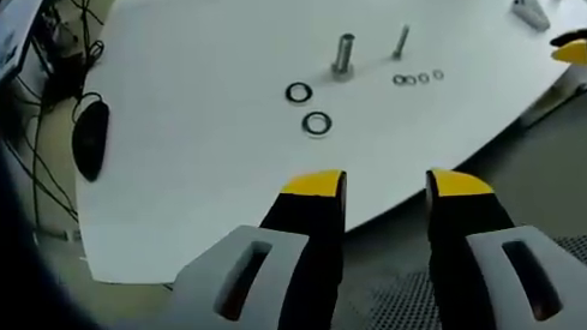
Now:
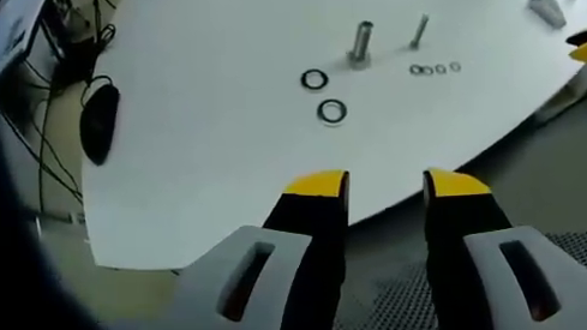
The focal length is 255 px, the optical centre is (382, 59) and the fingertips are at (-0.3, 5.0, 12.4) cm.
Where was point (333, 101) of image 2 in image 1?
[318, 113]
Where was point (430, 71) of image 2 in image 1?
[413, 80]
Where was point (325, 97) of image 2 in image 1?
[310, 110]
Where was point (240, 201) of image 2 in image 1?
[229, 213]
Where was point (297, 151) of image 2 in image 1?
[284, 164]
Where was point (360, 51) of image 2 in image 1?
[343, 63]
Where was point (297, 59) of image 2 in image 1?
[281, 71]
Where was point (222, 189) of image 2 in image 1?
[211, 202]
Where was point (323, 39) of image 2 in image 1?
[307, 51]
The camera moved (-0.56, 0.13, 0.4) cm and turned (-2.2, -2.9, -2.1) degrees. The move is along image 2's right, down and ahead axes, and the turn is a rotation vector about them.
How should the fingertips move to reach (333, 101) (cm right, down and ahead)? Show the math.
Same point in image 1: (318, 113)
Lens distortion: small
Corrected for the turn = (318, 113) rotated by (2.2, 2.9, 2.1) degrees = (330, 100)
Parallax in x = 330 - 333 = -3 px, too small to triangulate
Depth by eye: about 29.9 cm
Right of the camera: about -5.9 cm
Down from the camera: about 5.0 cm
Offset = (right, down, depth) - fingertips = (-5.9, 5.0, 29.9) - (-0.3, 5.0, 12.4) = (-5.6, 0.0, 17.5) cm
Is that point where the fingertips would close? no
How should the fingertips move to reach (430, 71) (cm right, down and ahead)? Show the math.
Same point in image 1: (413, 80)
Lens distortion: small
Corrected for the turn = (413, 80) rotated by (2.2, 2.9, 2.1) degrees = (425, 72)
Parallax in x = 425 - 430 = -5 px, too small to triangulate
Depth by eye: about 37.4 cm
Right of the camera = (x - centre x) * depth / focal length = (430 - 382) * 37.4 / 255 = 7.0 cm
Down from the camera = (y - centre y) * depth / focal length = (71 - 59) * 37.4 / 255 = 1.8 cm
Offset = (right, down, depth) - fingertips = (7.0, 1.8, 37.4) - (-0.3, 5.0, 12.4) = (7.3, -3.2, 25.0) cm
Is that point where the fingertips would close? no
